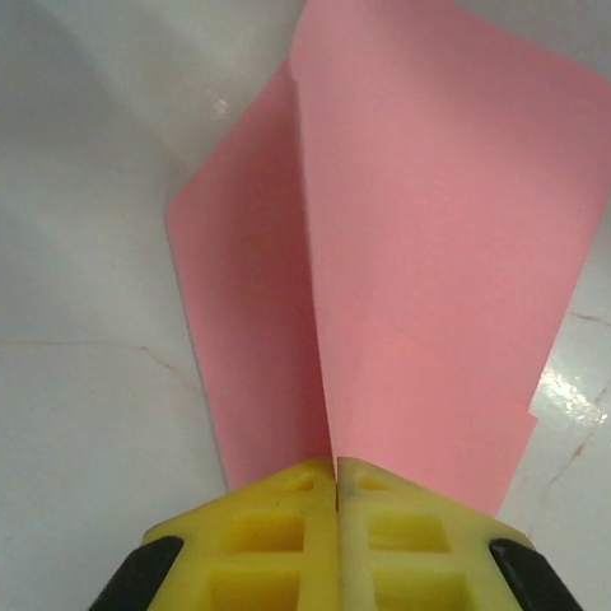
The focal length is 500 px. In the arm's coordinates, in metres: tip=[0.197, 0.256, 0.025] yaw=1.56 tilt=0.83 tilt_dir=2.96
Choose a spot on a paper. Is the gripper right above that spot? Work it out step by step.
Paper: at (434, 255)
Going straight down, the gripper lands at: (324, 484)
Offset right in the image ≈ 0.026 m
Offset up in the image ≈ 0.054 m
Image right, in the arm's axes = (cos(yaw), sin(yaw)) = (cos(1.56), sin(1.56)) = (0.011, 1.000)
Image up, in the arm's axes = (-sin(yaw), cos(yaw)) = (-1.000, 0.011)
Move = offset right * image right + offset up * image up = 0.026 * (0.011, 1.000) + 0.054 * (-1.000, 0.011) = (-0.054, 0.027) m
Target = tip + move = (0.197, 0.256) + (-0.054, 0.027) = (0.143, 0.283) m
Length of the move = sqrt((-0.054)^2 + 0.027^2) = 0.060 m
Lined up (within 0.02 m)? 0.060 >= 0.02, so no
